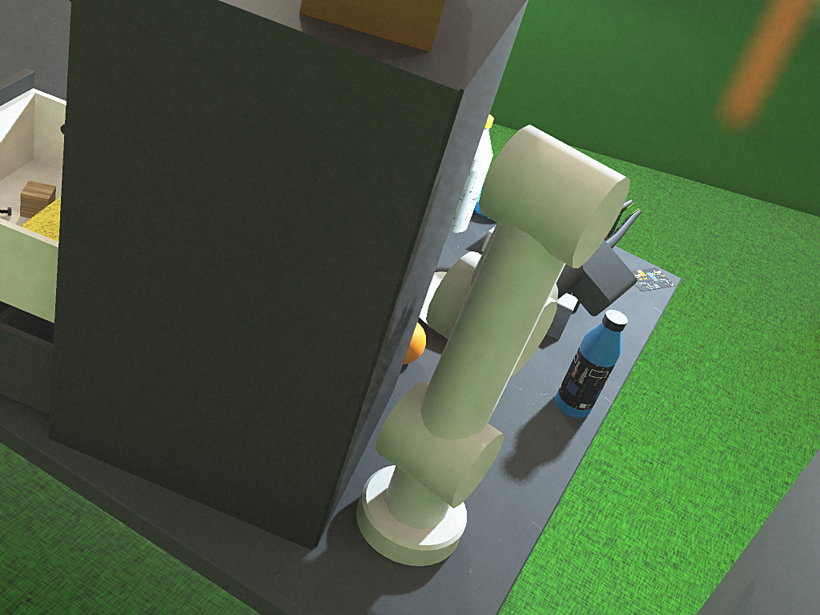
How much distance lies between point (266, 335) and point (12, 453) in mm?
1522

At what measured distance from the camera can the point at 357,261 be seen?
79.6cm

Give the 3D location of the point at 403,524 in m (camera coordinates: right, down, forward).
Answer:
(-0.007, 0.236, 1.021)

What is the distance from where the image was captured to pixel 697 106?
163.49 inches

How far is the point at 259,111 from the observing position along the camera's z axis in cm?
74.8

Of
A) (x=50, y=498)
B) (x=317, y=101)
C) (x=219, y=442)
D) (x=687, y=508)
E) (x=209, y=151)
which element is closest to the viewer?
(x=317, y=101)

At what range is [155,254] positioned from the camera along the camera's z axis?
853 mm

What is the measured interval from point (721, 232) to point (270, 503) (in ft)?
11.178

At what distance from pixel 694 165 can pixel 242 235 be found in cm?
383.4

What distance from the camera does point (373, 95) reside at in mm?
713

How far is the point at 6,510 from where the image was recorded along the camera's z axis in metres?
2.022

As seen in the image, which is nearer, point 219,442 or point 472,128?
point 472,128

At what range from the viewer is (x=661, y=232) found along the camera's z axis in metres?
3.862

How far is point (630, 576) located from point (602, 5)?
8.230ft

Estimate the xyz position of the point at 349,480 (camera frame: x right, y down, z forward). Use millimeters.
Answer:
(-70, 200, 1092)

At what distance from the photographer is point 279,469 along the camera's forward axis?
0.955m

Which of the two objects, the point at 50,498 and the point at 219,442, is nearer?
the point at 219,442
